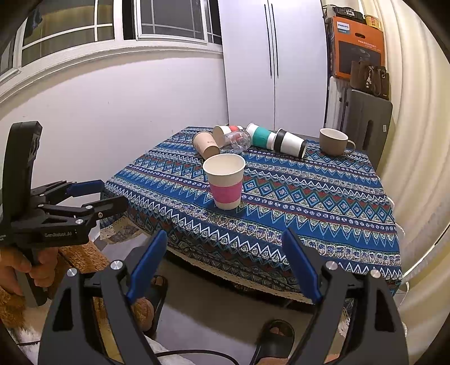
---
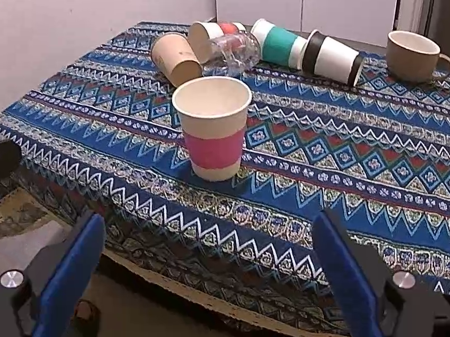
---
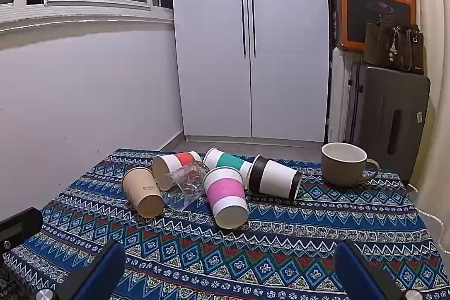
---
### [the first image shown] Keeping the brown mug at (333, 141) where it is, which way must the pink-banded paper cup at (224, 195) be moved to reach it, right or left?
Right

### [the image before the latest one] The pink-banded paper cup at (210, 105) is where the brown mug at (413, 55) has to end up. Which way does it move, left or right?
Left

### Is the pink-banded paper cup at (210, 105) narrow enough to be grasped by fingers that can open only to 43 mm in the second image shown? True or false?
False

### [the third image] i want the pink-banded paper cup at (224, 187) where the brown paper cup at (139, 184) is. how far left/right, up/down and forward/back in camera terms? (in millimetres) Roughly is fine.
154 mm left, 2 mm up, 20 mm forward

